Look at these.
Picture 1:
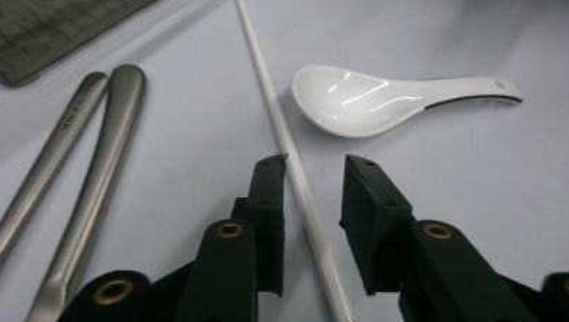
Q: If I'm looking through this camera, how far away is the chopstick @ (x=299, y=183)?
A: Around 14.2 centimetres.
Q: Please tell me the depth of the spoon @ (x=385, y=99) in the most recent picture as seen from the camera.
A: 15.6 centimetres.
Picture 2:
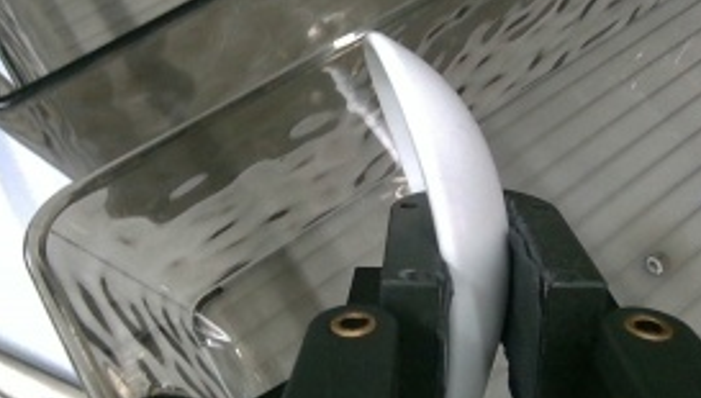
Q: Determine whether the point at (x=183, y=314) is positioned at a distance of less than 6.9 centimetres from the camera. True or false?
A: False
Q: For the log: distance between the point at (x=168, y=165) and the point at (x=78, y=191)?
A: Estimated: 1.7 centimetres.
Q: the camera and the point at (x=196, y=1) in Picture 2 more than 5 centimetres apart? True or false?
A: True
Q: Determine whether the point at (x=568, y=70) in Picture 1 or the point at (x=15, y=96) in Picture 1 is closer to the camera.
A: Closer: the point at (x=15, y=96) in Picture 1
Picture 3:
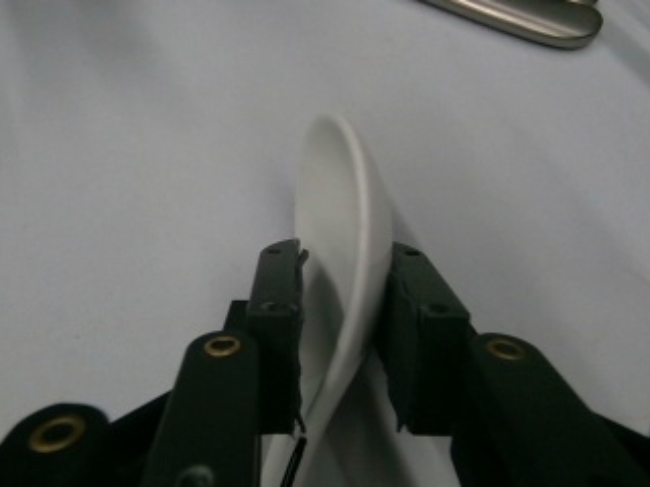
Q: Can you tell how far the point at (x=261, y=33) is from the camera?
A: Approximately 15.1 centimetres.
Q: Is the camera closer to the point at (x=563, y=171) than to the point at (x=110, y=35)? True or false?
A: True
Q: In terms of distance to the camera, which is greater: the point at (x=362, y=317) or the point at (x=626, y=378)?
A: The point at (x=626, y=378), I'd say.
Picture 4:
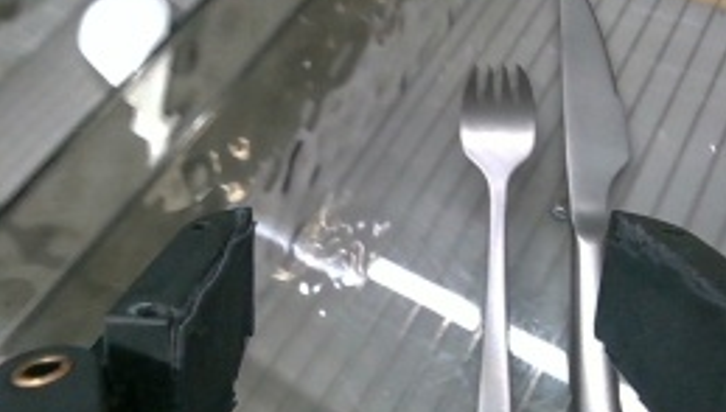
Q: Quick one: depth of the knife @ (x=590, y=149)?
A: Roughly 20.8 centimetres from the viewpoint.
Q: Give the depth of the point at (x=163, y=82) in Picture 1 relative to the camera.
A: Roughly 16.5 centimetres.
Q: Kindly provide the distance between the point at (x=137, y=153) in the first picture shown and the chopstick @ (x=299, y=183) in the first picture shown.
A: Close to 7.6 centimetres.
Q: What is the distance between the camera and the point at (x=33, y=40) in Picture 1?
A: Estimated at 16.4 centimetres.
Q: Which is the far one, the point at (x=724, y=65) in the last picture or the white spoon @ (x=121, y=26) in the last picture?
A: Farther: the white spoon @ (x=121, y=26) in the last picture
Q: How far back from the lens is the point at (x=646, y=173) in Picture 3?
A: It's 13.0 centimetres away.
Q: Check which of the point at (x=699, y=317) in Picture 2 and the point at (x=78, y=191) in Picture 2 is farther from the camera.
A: The point at (x=699, y=317) in Picture 2 is further.
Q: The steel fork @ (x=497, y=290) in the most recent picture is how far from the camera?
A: The depth is 18.7 centimetres.
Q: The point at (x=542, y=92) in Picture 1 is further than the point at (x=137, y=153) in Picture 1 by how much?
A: 3.4 centimetres.
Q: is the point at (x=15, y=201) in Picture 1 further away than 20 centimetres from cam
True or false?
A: False
